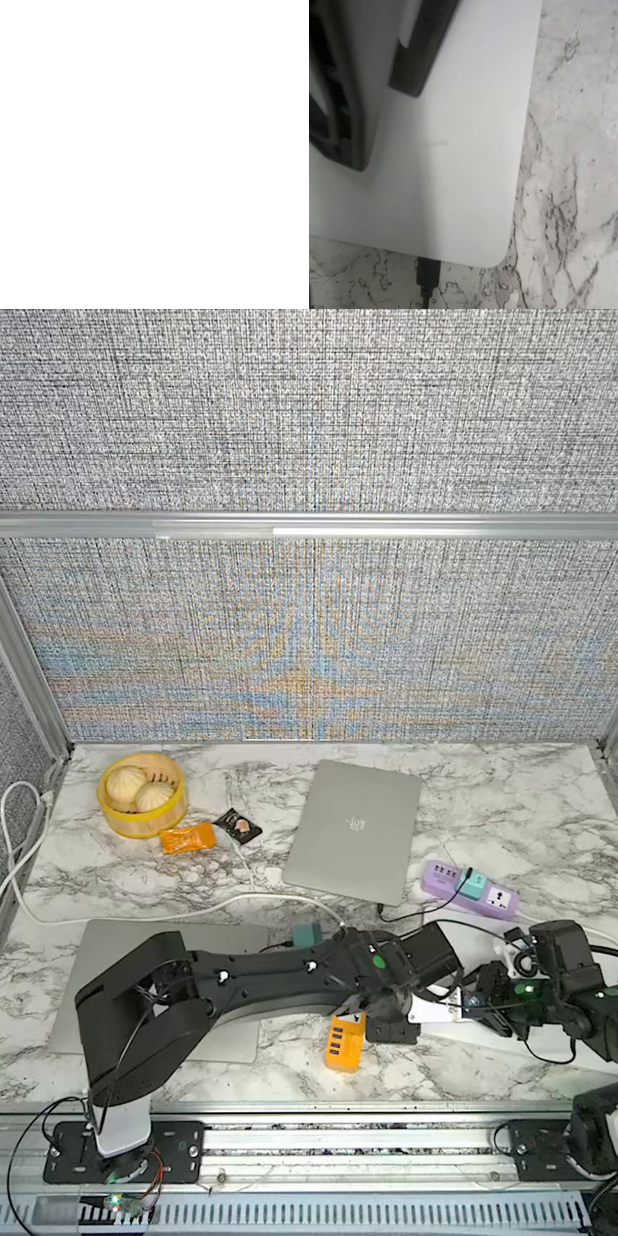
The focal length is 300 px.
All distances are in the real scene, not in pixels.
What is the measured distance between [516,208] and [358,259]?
7.8 centimetres

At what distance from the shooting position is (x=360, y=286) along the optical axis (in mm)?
141

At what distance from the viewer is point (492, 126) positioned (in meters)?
0.12

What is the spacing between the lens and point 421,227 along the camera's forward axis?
0.12m

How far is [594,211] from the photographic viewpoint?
12.2 cm

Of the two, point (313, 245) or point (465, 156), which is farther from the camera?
point (313, 245)

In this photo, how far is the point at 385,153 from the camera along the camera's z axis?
0.12 meters

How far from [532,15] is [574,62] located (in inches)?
0.94

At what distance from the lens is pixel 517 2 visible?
0.12 meters

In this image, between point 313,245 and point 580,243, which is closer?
point 580,243

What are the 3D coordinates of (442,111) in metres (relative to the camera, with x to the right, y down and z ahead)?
(-0.008, -0.015, 0.120)

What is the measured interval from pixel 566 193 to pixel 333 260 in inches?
4.40

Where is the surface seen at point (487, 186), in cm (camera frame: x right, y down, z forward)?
(1.0, 1.2, 11.8)

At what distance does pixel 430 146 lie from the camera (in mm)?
121

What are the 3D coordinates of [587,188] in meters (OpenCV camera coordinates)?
(0.051, 0.014, 0.123)

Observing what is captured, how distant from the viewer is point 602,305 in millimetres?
122

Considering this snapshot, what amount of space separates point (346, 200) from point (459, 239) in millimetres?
51

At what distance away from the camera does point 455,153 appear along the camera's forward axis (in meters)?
0.12

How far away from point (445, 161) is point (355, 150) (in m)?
0.04

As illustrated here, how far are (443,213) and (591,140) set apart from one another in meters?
0.07
